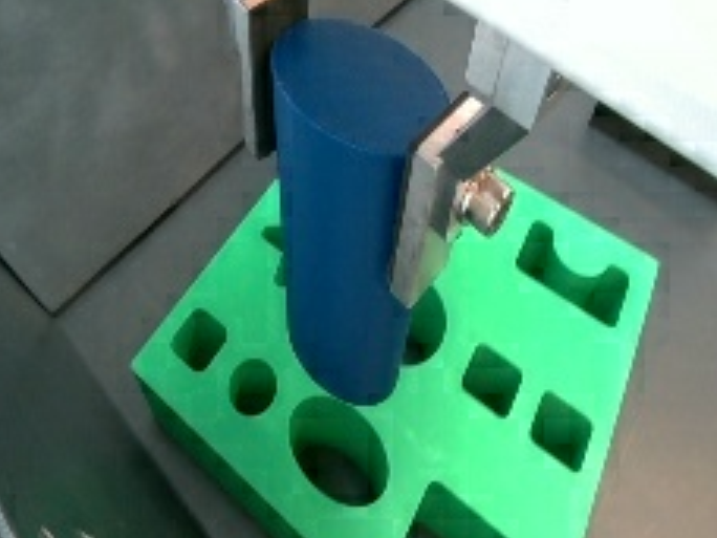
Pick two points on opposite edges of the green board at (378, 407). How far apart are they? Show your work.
Actual size ≈ 24.8 cm
Edge pixels: (145, 342), (602, 471)
Size in pixels = √((602 - 145)² + (471 - 342)²) = 475 px
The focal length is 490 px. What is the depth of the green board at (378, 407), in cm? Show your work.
Depth = focal length · actual size / size in pixels = 490 · 24.8 / 475 = 25.6 cm
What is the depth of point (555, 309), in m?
0.288
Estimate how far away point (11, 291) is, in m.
0.309
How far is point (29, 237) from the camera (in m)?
0.338
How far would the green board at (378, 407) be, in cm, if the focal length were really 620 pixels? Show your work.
Depth = focal length · actual size / size in pixels = 620 · 24.8 / 475 = 32.4 cm
